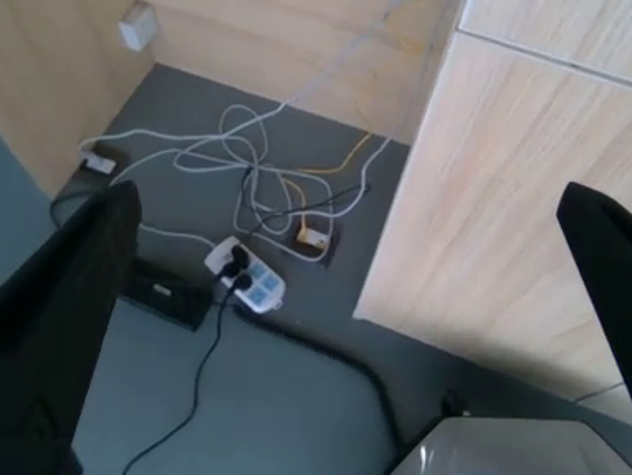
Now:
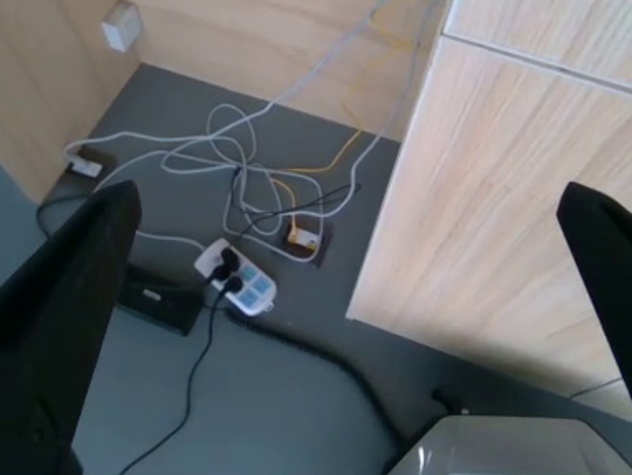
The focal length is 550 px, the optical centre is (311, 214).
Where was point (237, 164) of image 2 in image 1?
[248, 164]
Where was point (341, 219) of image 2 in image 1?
[350, 219]
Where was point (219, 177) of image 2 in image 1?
[230, 176]
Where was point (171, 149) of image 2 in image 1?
[183, 148]
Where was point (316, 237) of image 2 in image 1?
[325, 237]
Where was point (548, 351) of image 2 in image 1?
[554, 353]
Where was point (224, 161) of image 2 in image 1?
[235, 160]
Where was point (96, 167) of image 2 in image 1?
[110, 164]
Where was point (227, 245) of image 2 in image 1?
[237, 243]
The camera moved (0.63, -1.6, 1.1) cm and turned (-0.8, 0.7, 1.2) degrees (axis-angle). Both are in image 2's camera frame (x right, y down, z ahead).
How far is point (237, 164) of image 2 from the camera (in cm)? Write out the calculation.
Match in image 1: (248, 164)
Lens distortion: small
Corrected for the turn = (248, 164) rotated by (0.8, -0.7, -1.2) degrees = (240, 158)
Disparity in y = 158 - 164 = -6 px, too small to triangulate
Depth by eye ≈ 113.2 cm
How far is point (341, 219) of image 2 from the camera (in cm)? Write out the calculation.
Match in image 1: (350, 219)
Lens distortion: small
Corrected for the turn = (350, 219) rotated by (0.8, -0.7, -1.2) degrees = (343, 211)
Disparity in y = 211 - 219 = -8 px, too small to triangulate
Depth by eye ≈ 109.7 cm
